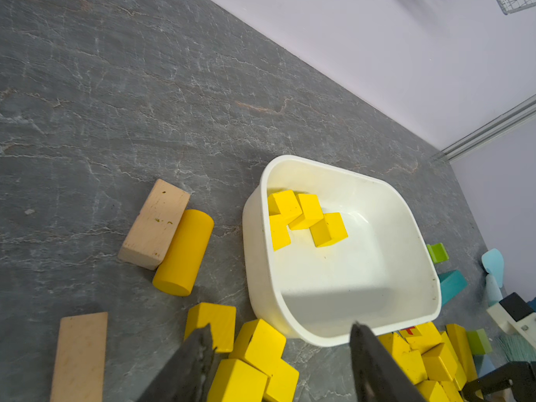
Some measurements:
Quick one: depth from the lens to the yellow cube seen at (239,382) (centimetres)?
About 18.5 cm.
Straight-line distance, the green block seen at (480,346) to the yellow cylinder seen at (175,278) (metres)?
About 0.450 m.
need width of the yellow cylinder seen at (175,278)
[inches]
About 1.1 in.
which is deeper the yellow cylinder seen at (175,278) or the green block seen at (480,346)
The green block.
